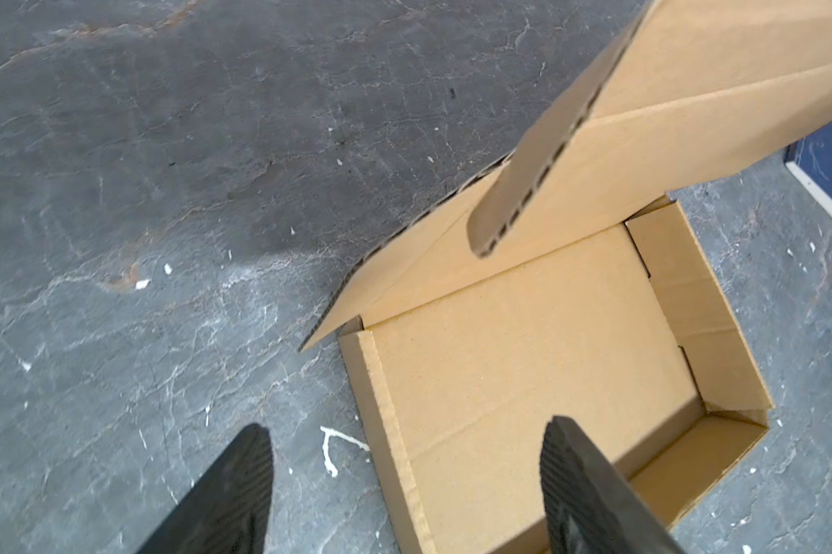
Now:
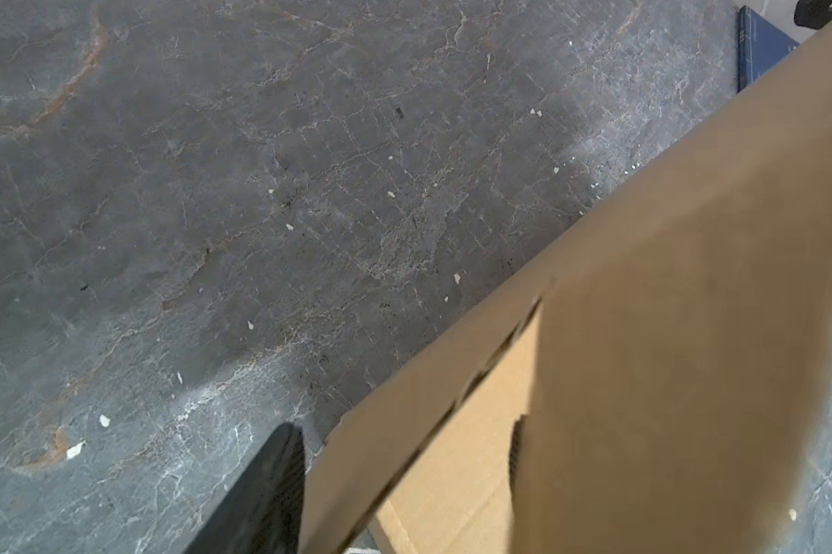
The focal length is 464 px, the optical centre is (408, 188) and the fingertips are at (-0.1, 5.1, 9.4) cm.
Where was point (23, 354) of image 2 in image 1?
[118, 201]
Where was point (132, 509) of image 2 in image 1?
[175, 342]
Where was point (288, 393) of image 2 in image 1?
[311, 293]
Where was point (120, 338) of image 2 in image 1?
[191, 210]
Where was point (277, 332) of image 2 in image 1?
[312, 242]
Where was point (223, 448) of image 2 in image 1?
[252, 319]
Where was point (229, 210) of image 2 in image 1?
[293, 135]
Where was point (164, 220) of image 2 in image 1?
[241, 129]
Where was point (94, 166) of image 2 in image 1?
[196, 72]
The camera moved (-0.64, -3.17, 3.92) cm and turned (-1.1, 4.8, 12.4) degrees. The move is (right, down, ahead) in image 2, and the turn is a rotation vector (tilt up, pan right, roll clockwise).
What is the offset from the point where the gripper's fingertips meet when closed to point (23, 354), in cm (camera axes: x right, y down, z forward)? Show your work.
Same point in image 1: (118, 201)
Lens distortion: small, but non-square pixels can throw off triangulation
Depth ≈ 21.2 cm
Right of the camera ≈ -17.7 cm
Down from the camera ≈ 7.1 cm
Offset = (right, down, depth) − fingertips = (-17.7, 7.1, 21.2) − (-0.1, 5.1, 9.4) = (-17.6, 2.0, 11.8) cm
Would the fingertips close on that exact spot? no
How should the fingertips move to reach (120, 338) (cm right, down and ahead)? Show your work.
Same point in image 1: (191, 210)
Lens distortion: small, but non-square pixels can throw off triangulation
Depth ≈ 22.8 cm
Right of the camera ≈ -14.2 cm
Down from the camera ≈ 6.9 cm
Offset = (right, down, depth) − fingertips = (-14.2, 6.9, 22.8) − (-0.1, 5.1, 9.4) = (-14.1, 1.8, 13.4) cm
Would the fingertips close on that exact spot? no
